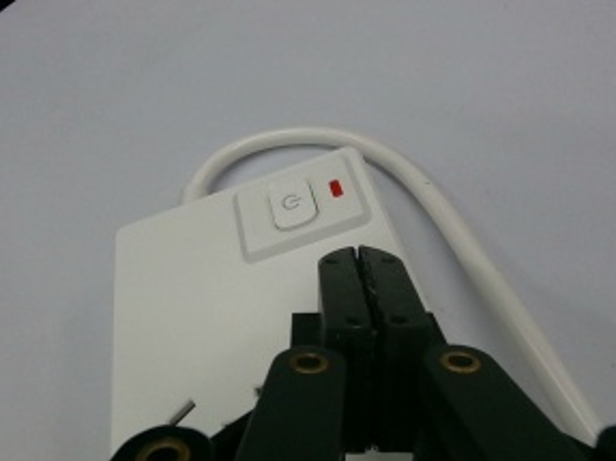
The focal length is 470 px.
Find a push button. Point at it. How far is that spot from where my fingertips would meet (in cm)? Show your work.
Where the fingertips would meet: pixel (353, 284), depth ~ 11.2 cm
Push button: pixel (292, 209), depth ~ 13.6 cm
Forward = object depth - fingertip depth = 13.6 - 11.2 = 2.4 cm
Right of the fingertips ~ -1.6 cm
Down from the fingertips ~ -2.0 cm
Straight-line distance = sqrt(forward**2 + right**2 + down**2) = sqrt(2.4**2 + (-1.6)**2 + (-2.0)**2) = 3.5 cm
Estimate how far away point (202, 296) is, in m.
0.130
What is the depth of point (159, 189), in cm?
19.6
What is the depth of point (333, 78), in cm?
20.9
